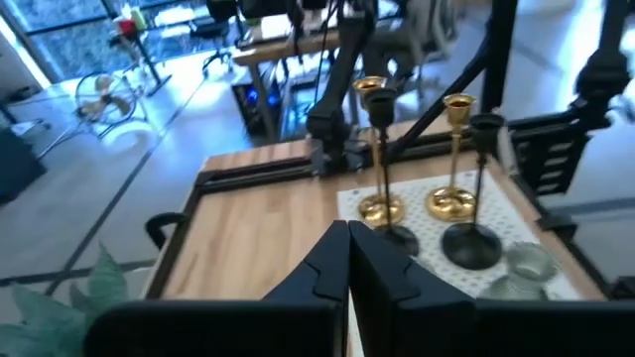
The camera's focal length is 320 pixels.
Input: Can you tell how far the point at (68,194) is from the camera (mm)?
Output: 2787 mm
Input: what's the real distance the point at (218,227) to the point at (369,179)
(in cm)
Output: 37.5 cm
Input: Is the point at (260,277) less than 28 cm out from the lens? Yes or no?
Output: no
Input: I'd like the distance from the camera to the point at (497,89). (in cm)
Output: 69.0 cm
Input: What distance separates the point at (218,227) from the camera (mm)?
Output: 748 mm
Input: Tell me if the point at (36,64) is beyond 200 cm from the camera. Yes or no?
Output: yes
